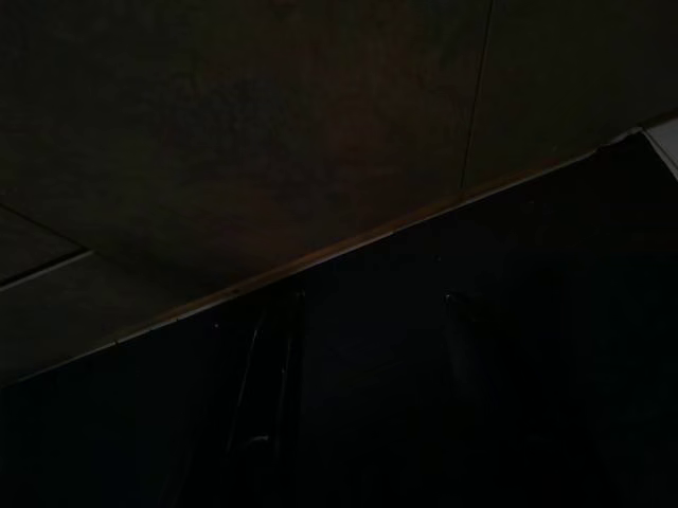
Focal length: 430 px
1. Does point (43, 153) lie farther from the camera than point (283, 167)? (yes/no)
no
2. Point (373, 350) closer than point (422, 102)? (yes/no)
no
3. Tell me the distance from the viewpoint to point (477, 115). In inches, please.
19 inches
